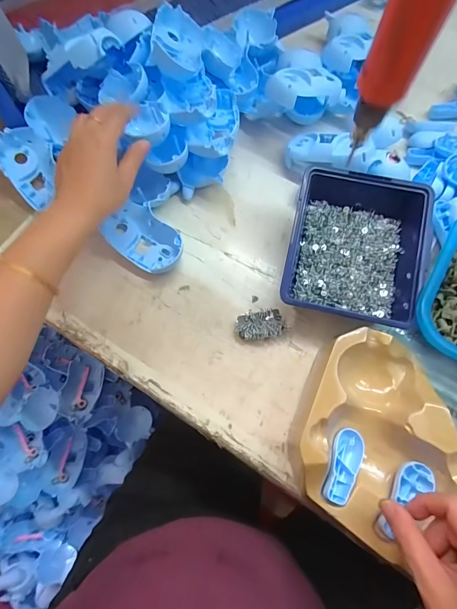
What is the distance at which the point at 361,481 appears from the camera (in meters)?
0.32

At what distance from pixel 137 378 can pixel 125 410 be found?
1.056ft

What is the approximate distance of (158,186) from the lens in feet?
1.48

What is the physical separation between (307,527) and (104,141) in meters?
0.56

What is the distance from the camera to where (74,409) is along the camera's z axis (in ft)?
2.00

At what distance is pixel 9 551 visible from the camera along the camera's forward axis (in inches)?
27.29

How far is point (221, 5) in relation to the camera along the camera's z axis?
22.99 inches

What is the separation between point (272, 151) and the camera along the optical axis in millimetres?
500

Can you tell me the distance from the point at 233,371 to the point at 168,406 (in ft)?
0.27

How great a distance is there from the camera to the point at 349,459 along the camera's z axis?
0.33 m

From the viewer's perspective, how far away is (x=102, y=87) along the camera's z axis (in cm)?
43.8

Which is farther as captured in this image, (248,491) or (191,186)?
(248,491)

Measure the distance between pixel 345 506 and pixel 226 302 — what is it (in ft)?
0.79

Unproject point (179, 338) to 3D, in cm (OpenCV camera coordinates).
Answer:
(-5.7, 4.0, 39.7)

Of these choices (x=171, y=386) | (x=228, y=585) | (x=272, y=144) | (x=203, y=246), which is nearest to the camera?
(x=228, y=585)

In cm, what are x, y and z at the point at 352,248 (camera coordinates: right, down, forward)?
(14.9, -6.7, 41.0)

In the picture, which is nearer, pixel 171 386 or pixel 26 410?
pixel 171 386

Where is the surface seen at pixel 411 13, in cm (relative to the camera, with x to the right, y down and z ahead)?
(9.8, -15.5, 18.2)

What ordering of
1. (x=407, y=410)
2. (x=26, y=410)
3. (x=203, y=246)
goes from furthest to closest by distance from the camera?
(x=26, y=410) > (x=203, y=246) > (x=407, y=410)

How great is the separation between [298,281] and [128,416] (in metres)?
0.46

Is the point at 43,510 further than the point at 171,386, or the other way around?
the point at 43,510

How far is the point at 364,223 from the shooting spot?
414mm

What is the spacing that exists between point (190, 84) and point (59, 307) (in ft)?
1.11
